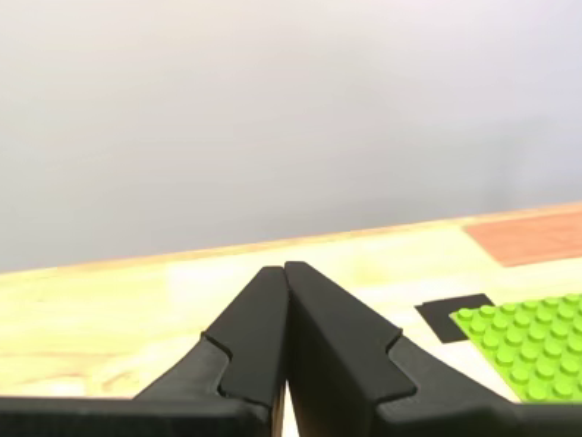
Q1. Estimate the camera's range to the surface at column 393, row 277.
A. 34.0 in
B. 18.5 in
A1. B. 18.5 in

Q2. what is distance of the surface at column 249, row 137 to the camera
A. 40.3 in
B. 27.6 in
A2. A. 40.3 in

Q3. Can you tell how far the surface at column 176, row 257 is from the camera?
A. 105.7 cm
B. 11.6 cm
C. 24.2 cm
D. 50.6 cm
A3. D. 50.6 cm

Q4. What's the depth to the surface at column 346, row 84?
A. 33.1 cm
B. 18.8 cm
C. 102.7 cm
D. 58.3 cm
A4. C. 102.7 cm

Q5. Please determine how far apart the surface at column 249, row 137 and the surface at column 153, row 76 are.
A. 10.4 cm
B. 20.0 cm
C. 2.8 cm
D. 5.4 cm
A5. B. 20.0 cm

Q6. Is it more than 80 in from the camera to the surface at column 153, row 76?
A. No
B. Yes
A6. A. No

